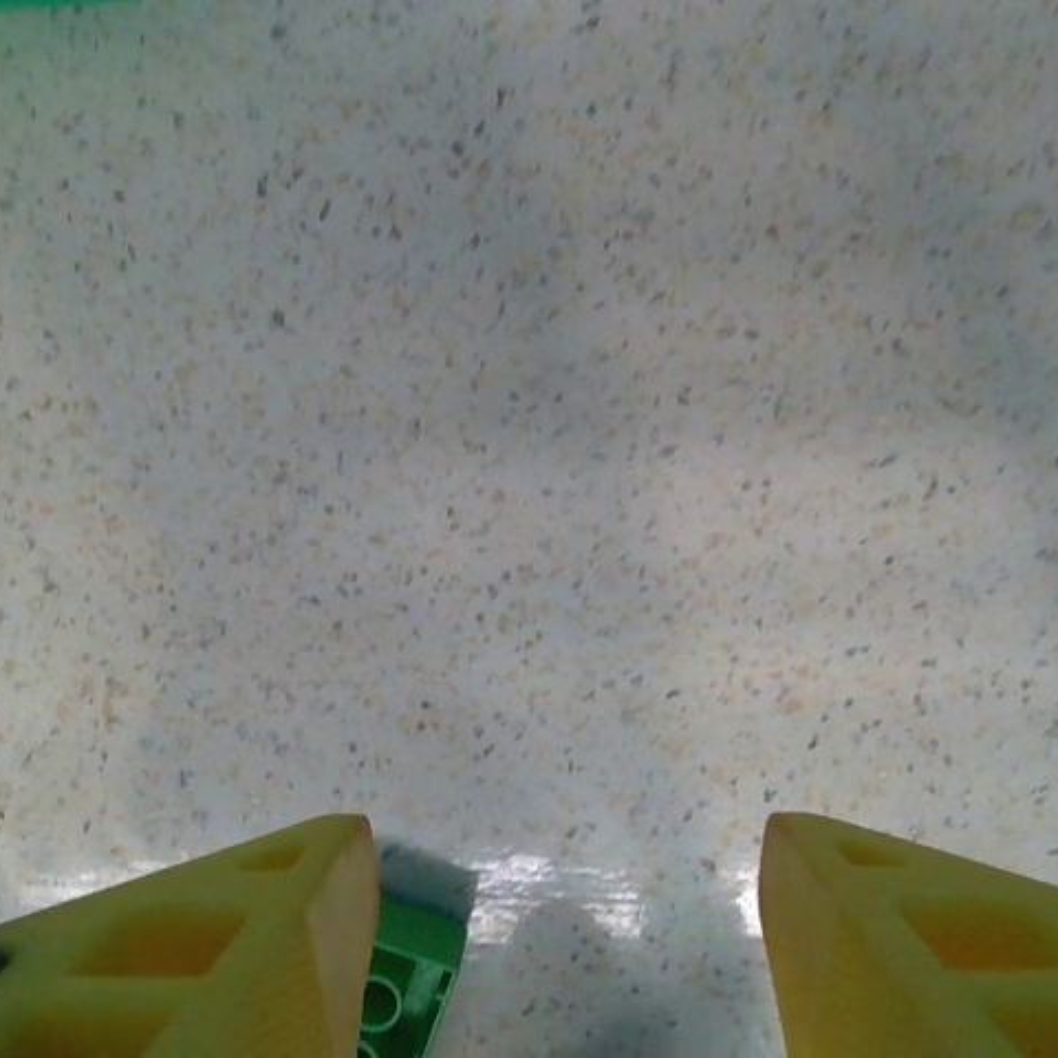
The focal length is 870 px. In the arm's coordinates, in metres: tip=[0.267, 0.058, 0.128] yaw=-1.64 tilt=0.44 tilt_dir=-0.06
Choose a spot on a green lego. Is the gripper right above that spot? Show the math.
Green lego: at (415, 959)
Going straight down, the gripper lands at: (566, 672)
Gap right in the image ~ -0.036 m
Gap up in the image ~ -0.066 m
Image right, in the arm's axes = (cos(yaw), sin(yaw)) = (cos(-1.64), sin(-1.64)) = (-0.069, -0.998)
Image up, in the arm's axes = (-sin(yaw), cos(yaw)) = (0.998, -0.069)
Move = gap right * image right + gap up * image up = -0.036 * (-0.069, -0.998) + (-0.066) * (0.998, -0.069) = (-0.063, 0.040) m
Goal = tip + move = (0.267, 0.058) + (-0.063, 0.040) = (0.204, 0.098) m
Distance to move = sqrt((-0.063)**2 + 0.040**2) = 0.075 m
Lined up (within 0.02 m)? 0.075 >= 0.02, so no
